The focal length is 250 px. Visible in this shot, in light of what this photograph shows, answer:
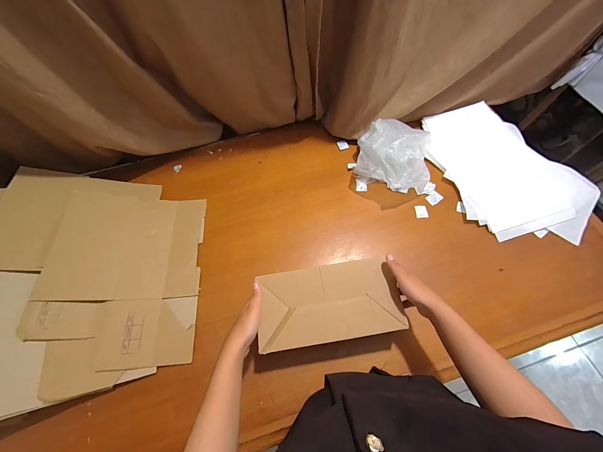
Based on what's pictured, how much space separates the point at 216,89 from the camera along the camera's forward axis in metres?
0.608

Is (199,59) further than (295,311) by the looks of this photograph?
Yes

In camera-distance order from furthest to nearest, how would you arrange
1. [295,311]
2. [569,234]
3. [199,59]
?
[569,234]
[199,59]
[295,311]

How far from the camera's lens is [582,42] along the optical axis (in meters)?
0.726

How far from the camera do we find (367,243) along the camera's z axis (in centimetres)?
63.5

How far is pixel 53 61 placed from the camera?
0.464m

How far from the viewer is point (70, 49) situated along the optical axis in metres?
0.480

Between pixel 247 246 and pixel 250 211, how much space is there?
3.80 inches

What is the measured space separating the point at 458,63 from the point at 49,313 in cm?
108.0

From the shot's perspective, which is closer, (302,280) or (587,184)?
(302,280)

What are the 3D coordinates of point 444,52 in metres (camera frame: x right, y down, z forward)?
(0.349, -0.426, 0.621)

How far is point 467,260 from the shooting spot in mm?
600

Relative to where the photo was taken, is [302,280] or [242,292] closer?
[302,280]

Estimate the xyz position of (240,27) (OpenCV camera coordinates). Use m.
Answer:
(-0.124, -0.400, 0.513)

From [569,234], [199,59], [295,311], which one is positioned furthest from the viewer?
[569,234]

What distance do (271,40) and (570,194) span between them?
82.7cm

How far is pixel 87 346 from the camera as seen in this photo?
502 millimetres

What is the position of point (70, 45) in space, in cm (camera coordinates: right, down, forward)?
(-43.5, -34.0, 47.7)

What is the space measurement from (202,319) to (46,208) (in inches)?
17.96

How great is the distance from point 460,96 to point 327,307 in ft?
2.412

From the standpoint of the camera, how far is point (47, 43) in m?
0.449

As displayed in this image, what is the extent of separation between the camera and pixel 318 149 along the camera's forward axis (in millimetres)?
763

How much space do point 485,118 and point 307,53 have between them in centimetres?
61.9
